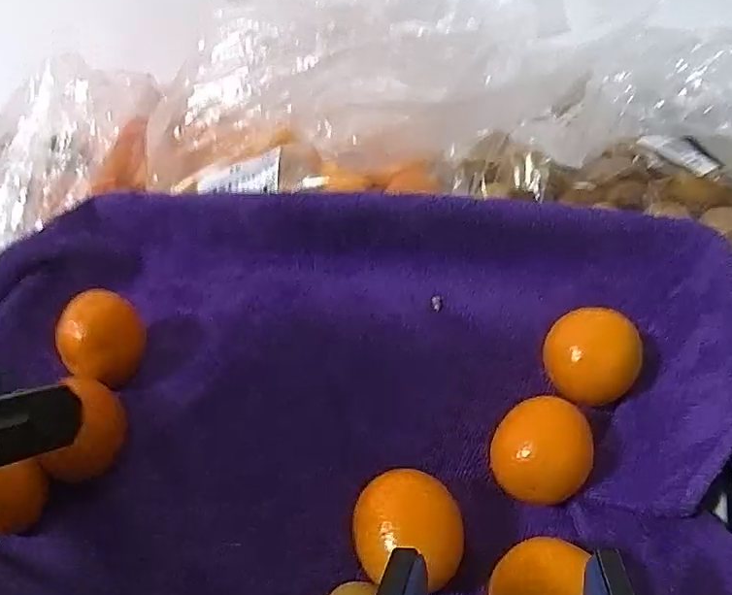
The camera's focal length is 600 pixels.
Tell me how far into the scene point column 402, row 150 sits, measured from the camera. Answer in m.
0.286
Please tell me the depth of point column 352, row 23 as seen from the camera. Answer in m.
0.288
What depth does the camera see point column 145, row 299 at (m)?
0.292
Tell me how far it is between point column 549, row 220 and point column 352, row 23. Answer in m.
0.148
